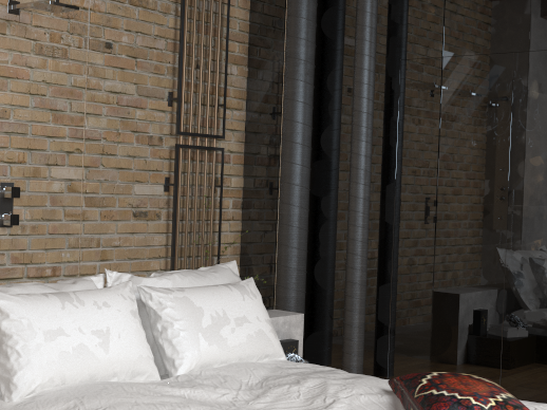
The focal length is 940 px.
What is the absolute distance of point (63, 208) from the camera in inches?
161

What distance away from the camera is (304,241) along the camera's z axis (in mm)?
6074

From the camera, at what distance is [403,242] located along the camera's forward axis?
5792 mm

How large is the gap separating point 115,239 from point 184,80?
0.88 meters

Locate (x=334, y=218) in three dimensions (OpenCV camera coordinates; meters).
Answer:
(0.40, 0.09, 6.12)

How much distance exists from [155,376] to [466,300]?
95.3 inches

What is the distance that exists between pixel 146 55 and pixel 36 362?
1744 millimetres

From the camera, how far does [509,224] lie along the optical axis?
5.36 meters

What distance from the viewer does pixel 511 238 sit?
5.35 metres

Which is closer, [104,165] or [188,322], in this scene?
[188,322]

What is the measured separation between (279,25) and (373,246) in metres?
1.57

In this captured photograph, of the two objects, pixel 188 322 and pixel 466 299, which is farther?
pixel 466 299

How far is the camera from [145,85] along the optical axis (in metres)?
4.44

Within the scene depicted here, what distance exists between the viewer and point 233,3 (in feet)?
16.1

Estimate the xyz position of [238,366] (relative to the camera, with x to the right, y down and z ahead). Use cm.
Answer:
(-15, 68, 394)

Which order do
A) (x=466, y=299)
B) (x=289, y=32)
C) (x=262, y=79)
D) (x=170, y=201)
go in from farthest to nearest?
(x=289, y=32) → (x=466, y=299) → (x=262, y=79) → (x=170, y=201)

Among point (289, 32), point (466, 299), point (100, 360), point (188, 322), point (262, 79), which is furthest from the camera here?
point (289, 32)

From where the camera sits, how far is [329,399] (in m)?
3.48

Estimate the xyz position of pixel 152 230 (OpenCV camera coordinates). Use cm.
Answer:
(-59, 13, 452)

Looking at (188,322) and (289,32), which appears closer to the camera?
(188,322)

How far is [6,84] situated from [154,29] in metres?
0.89

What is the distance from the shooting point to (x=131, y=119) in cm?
438

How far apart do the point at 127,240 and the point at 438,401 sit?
1877 millimetres
